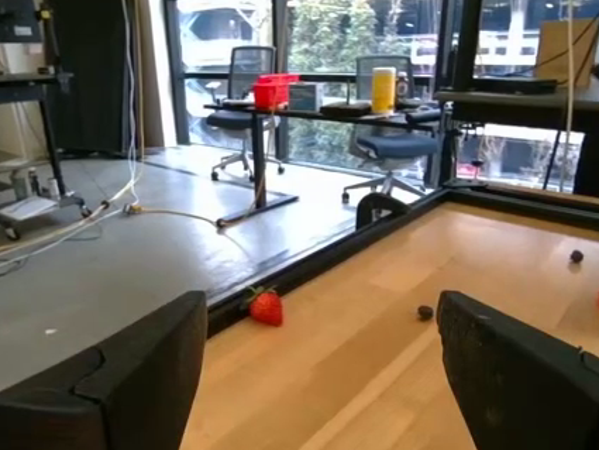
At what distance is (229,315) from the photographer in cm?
43.1

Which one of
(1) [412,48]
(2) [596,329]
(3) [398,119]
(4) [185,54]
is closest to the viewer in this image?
(2) [596,329]

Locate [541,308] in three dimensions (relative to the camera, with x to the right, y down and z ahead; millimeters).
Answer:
(245, 85, 466)

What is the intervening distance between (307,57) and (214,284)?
93.00 inches

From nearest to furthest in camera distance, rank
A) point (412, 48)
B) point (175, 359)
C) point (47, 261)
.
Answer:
point (175, 359) < point (47, 261) < point (412, 48)

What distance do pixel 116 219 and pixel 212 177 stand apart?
3.235 ft

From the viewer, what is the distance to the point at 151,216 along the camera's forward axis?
298.2cm

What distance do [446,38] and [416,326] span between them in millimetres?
3197

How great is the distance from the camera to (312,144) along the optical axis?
3.75 meters

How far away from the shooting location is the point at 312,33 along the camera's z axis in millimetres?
3674

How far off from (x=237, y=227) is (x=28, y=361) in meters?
1.44

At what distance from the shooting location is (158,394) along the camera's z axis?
0.244ft

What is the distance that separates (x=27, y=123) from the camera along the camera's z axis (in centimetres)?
373.3

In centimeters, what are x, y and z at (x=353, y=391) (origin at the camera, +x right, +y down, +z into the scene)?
(4.0, 12.6, 34.4)

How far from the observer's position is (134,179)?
3715 millimetres

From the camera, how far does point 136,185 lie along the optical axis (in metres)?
3.59

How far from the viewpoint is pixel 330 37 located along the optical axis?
3611 millimetres

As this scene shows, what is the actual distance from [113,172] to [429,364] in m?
3.95

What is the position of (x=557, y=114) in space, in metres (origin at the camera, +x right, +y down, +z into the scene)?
(0.541, -0.230, 0.977)

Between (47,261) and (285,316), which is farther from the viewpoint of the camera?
(47,261)

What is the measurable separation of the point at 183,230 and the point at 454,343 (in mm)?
2744

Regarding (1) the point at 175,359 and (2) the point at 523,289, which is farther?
(2) the point at 523,289

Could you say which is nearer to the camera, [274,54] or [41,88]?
[41,88]
